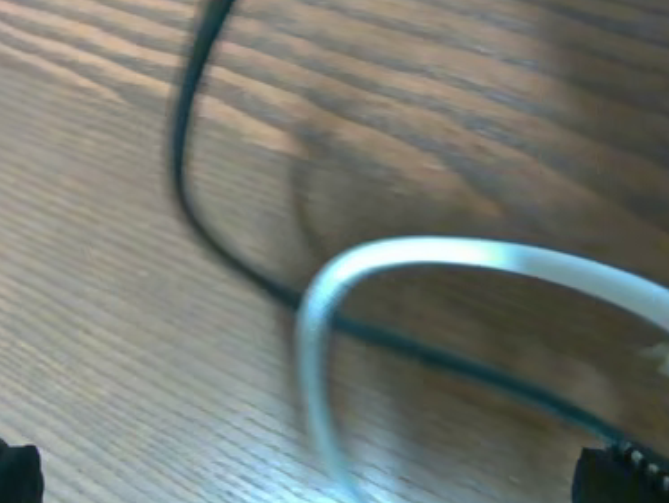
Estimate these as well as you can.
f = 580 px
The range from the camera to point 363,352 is 0.17 m.
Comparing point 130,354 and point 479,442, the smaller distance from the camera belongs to point 479,442.
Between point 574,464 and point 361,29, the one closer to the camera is point 574,464.
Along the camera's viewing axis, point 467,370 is 0.17 m out.
